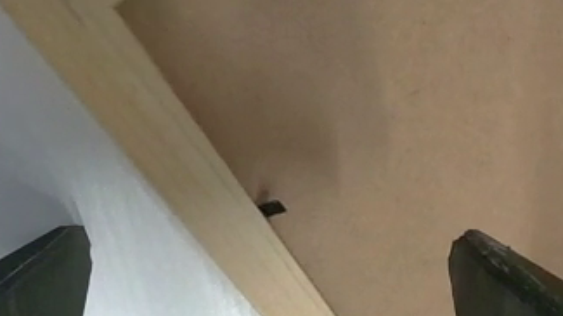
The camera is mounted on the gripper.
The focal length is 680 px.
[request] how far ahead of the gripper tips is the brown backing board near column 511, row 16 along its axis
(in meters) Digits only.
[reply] 0.062
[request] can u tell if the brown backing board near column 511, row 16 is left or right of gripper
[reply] right
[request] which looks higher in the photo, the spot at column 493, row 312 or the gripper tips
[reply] the gripper tips
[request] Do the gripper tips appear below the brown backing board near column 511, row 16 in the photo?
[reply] yes
